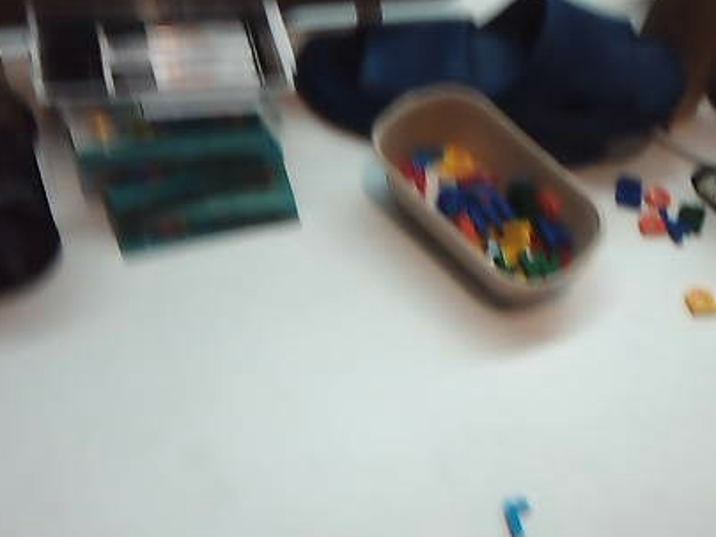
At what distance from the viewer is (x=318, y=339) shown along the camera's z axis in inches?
22.18

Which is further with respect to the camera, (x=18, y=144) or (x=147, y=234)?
(x=147, y=234)

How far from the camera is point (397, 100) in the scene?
67.5 cm

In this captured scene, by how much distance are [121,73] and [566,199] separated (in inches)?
13.18

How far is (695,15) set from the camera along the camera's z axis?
67.8 cm

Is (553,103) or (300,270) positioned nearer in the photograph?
(300,270)

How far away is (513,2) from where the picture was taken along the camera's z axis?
2.213 ft

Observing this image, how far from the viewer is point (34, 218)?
561 millimetres

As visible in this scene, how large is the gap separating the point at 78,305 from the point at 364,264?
0.196m

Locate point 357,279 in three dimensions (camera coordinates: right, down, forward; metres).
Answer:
(-0.001, 0.008, 0.601)

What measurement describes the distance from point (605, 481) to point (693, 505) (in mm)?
61

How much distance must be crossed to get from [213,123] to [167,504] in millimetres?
281

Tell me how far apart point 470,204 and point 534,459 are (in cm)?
21.1

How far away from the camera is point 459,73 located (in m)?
0.661

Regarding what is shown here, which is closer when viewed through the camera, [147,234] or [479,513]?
[479,513]

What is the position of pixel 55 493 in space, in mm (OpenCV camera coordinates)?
(-171, 129, 480)

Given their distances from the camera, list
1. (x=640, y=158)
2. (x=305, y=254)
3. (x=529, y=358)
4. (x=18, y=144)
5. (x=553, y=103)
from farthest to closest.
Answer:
(x=640, y=158)
(x=553, y=103)
(x=305, y=254)
(x=529, y=358)
(x=18, y=144)

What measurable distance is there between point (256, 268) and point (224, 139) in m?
0.099

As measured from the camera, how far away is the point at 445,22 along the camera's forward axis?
68.8 centimetres

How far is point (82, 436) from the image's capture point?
503 millimetres

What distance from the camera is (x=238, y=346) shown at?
553 mm

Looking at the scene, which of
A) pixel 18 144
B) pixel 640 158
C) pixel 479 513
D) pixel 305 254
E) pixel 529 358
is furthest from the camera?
pixel 640 158

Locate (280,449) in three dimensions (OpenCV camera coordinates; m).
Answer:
(-0.048, 0.113, 0.508)
